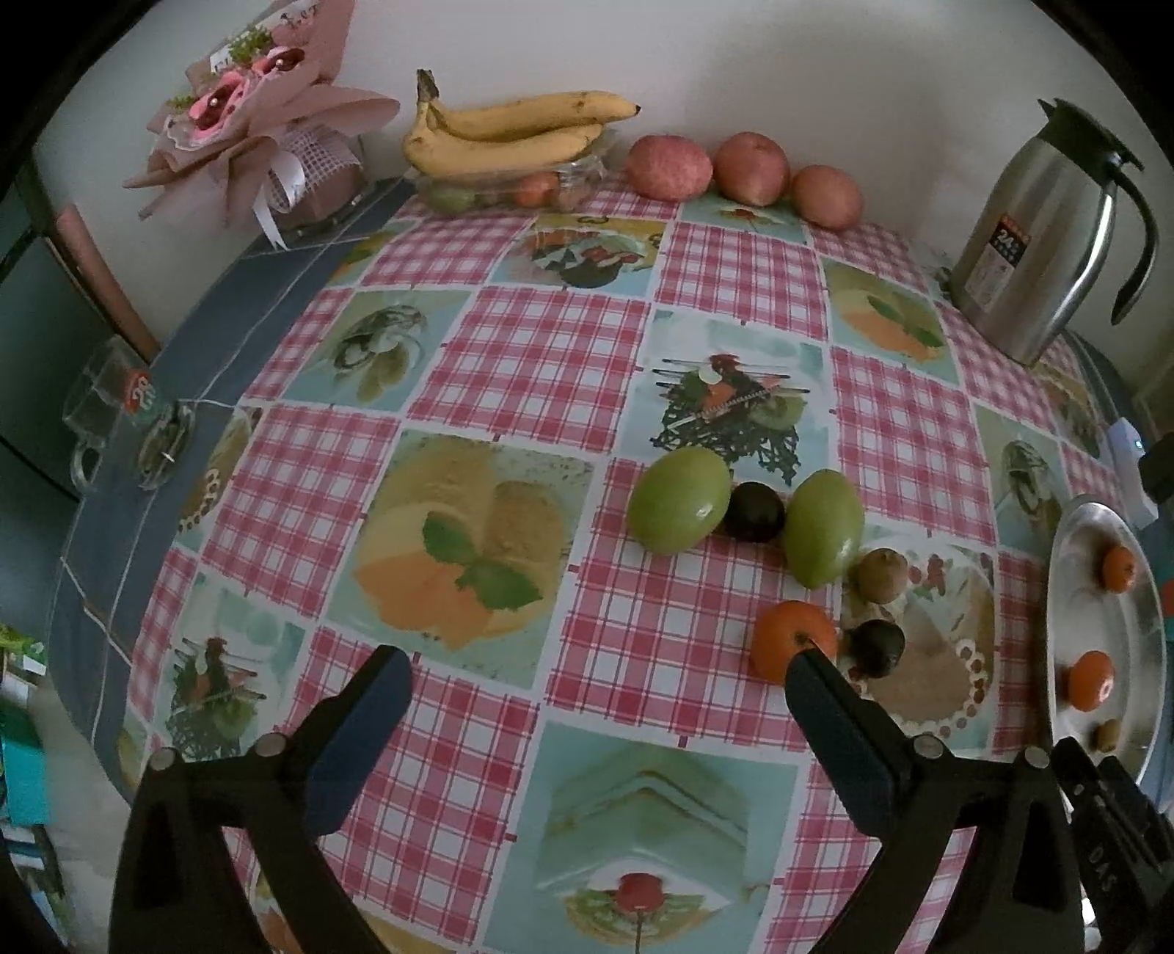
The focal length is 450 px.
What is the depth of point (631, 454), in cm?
23.1
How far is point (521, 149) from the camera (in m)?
0.29
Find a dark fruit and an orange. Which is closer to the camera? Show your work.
Dark fruit: pixel (756, 514), depth ≈ 19.4 cm
Orange: pixel (789, 627), depth ≈ 16.5 cm
Comparison: 16.5 < 19.4
Closer to the camera: orange
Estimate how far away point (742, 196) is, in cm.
33.7
